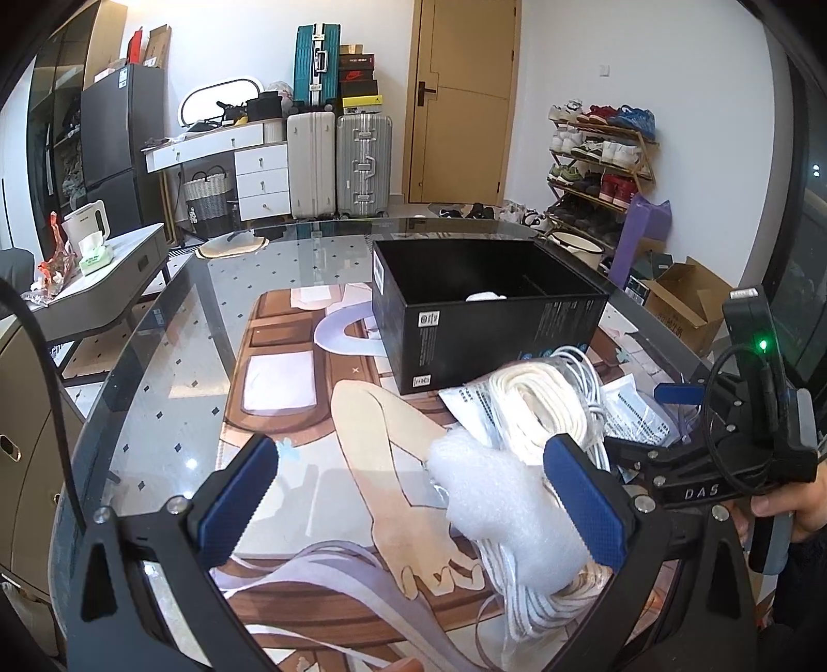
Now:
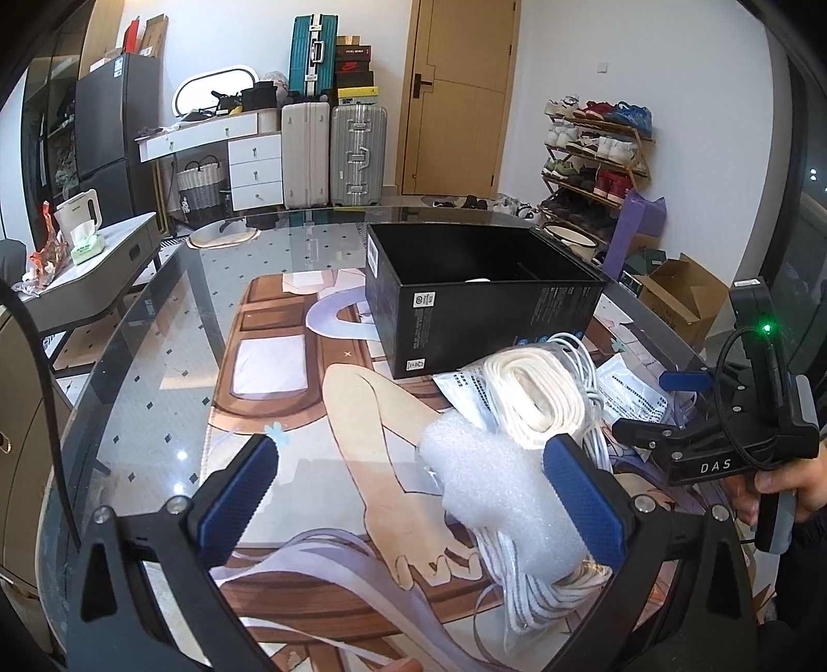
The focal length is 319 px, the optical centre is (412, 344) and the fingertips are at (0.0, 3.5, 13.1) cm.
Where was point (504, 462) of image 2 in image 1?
[506, 478]
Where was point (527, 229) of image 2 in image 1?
[532, 242]
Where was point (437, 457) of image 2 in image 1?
[442, 471]
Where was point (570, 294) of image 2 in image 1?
[573, 308]
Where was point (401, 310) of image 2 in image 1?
[407, 329]
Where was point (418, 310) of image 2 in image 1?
[423, 330]
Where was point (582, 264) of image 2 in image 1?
[586, 277]
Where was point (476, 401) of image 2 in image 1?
[481, 417]
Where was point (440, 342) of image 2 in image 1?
[445, 359]
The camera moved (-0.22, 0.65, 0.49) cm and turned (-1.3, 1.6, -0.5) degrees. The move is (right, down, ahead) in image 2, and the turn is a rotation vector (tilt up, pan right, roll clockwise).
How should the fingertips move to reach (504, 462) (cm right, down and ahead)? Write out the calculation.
Match in image 1: (506, 478)
Lens distortion: too large to triangulate
Depth ≈ 13.2 cm
Right of the camera ≈ 4.1 cm
Down from the camera ≈ 5.3 cm
Offset = (right, down, depth) − fingertips = (4.1, 5.3, 13.2) − (0.0, 3.5, 13.1) = (4.1, 1.8, 0.1) cm
Between the fingers? maybe
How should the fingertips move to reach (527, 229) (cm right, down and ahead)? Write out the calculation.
Match in image 1: (532, 242)
Lens distortion: small
With the camera's turn undone = (532, 242) rotated by (1.3, -1.6, 0.5) degrees = (524, 236)
Disparity in y = 236 − 229 = 7 px, too small to triangulate
Depth ≈ 30.8 cm
Right of the camera ≈ 12.3 cm
Down from the camera ≈ -12.2 cm
Offset = (right, down, depth) − fingertips = (12.3, -12.2, 30.8) − (0.0, 3.5, 13.1) = (12.3, -15.7, 17.7) cm
Between the fingers? no
